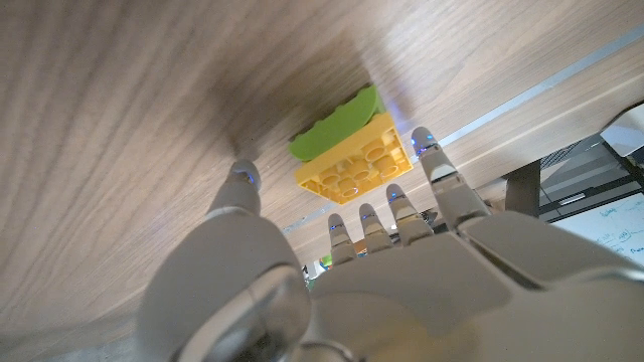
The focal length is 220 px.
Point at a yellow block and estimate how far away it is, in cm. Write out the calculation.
Location: (365, 161)
Opposite edges: (306, 189), (399, 139)
Apparent size = √((399 − 306)² + (189 − 139)²) = 106 px
Physical size ≈ 6.4 cm
Distance from the camera = focal length × physical size / apparent size = 220 × 6.4 / 106 = 13.3 cm
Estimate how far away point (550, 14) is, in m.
0.127
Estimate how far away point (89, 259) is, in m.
0.212
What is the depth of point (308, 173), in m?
0.135
